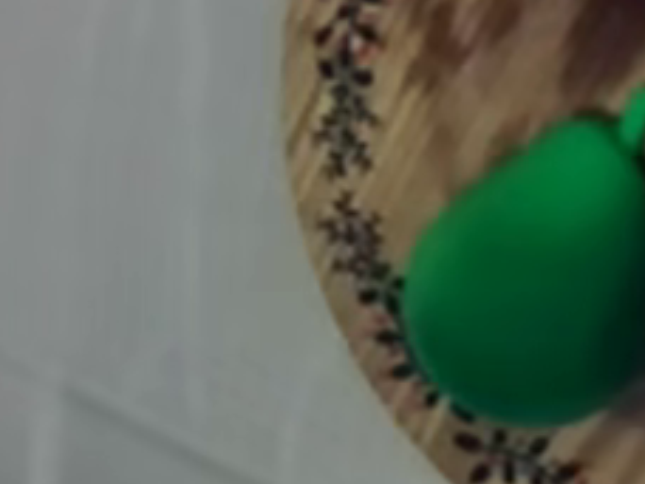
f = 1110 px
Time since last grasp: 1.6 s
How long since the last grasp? 1.6 s
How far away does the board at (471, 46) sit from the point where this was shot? 31.6 centimeters
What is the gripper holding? Nothing; no gripper is visible
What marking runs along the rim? A dark pattern of small leaves and sprigs runs along the rim.
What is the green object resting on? A round, wood-look board or plate
